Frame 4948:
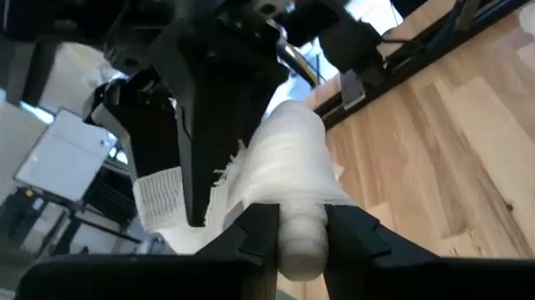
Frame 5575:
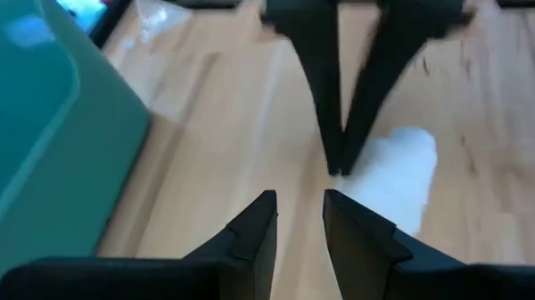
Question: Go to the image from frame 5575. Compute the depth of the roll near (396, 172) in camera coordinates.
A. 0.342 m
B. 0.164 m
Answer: B

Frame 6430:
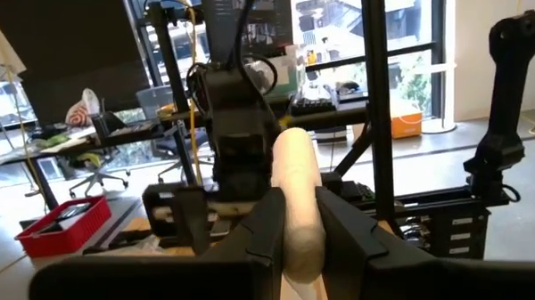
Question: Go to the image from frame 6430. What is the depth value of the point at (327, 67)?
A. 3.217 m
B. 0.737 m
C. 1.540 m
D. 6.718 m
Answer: A

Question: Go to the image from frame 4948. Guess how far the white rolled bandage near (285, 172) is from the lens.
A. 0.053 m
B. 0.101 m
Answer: B

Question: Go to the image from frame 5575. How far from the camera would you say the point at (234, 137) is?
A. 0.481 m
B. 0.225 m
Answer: B

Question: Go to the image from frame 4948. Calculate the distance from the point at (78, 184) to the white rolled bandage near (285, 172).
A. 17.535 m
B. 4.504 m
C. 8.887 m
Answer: B

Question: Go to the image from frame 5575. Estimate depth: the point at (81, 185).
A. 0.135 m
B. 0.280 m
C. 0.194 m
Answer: C

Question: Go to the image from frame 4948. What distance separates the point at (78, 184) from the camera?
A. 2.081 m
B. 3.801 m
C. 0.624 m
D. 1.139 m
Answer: B

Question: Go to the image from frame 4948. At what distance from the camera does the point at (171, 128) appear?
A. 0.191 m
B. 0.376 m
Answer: A

